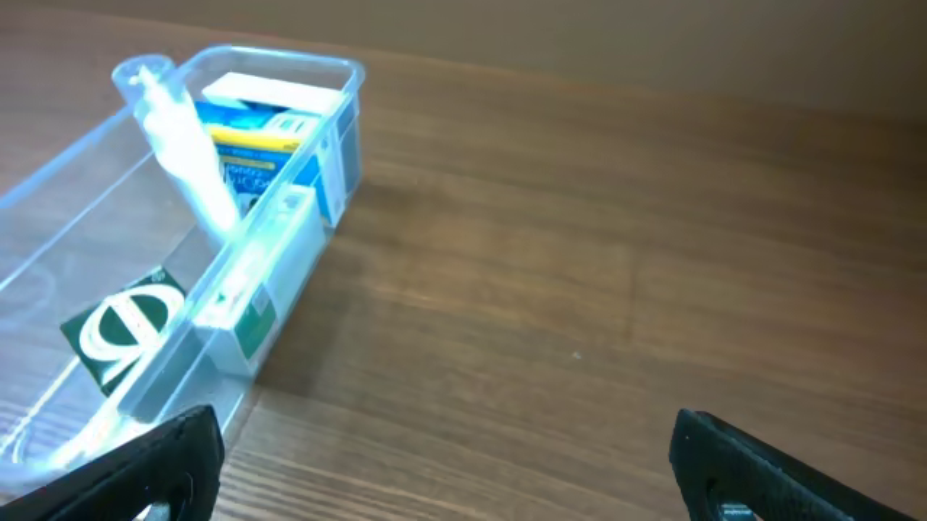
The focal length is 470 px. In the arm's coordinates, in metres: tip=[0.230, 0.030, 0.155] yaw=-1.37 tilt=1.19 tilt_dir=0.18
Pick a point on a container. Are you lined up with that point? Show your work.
Container: pixel (102, 230)
Going straight down, the gripper lands: below the picture
Error right in the picture: about -0.235 m
Error up in the picture: about 0.187 m
Picture right, in the arm's axes = (cos(yaw), sin(yaw)) = (cos(-1.37), sin(-1.37)) = (0.199, -0.980)
Picture up, in the arm's axes = (-sin(yaw), cos(yaw)) = (0.980, 0.199)
Move = error right * picture right + error up * picture up = -0.235 * (0.199, -0.980) + 0.187 * (0.980, 0.199) = (0.136, 0.268) m
Goal = tip + move = (0.230, 0.030) + (0.136, 0.268) = (0.366, 0.298) m
Length of the move = sqrt(0.136^2 + 0.268^2) = 0.301 m
Lined up (within 0.02 m)? 0.301 >= 0.02, so no
